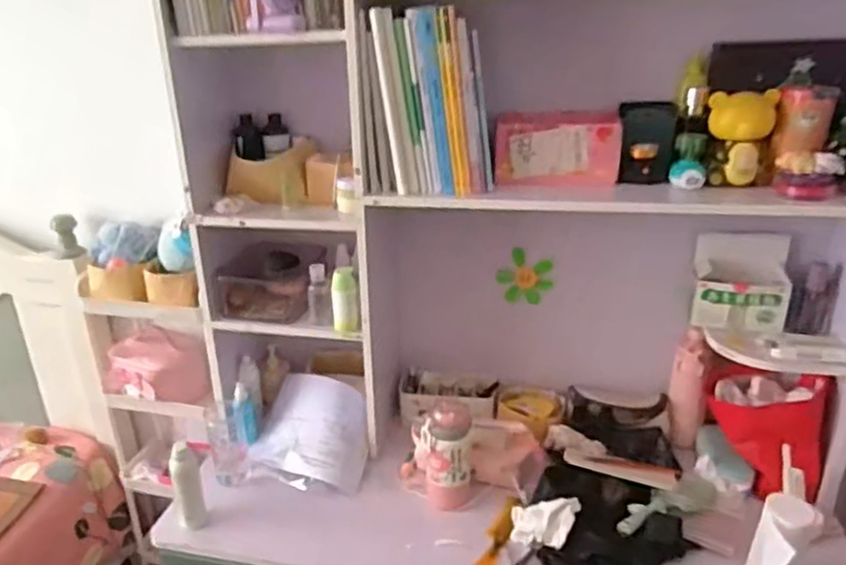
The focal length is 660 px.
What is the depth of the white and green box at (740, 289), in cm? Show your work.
Endpoints: (693, 285), (792, 285)
Real size: about 17.7 cm
Apparent size = 792 - 693 = 99 px
Depth = focal length * real size / apparent size = 660 * 17.7 / 99 = 118.0 cm
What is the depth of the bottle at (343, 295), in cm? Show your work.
Endpoints: (343, 266), (347, 333)
Real size: about 12.7 cm
Apparent size = sqrt((347 - 343)^2 + (333 - 266)^2) = 67 px
Depth = focal length * real size / apparent size = 660 * 12.7 / 67 = 125.1 cm
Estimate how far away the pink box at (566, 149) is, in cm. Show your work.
Endpoints: (494, 149), (621, 149)
Real size: about 22.4 cm
Apparent size = 621 - 494 = 127 px
Depth = focal length * real size / apparent size = 660 * 22.4 / 127 = 116.4 cm
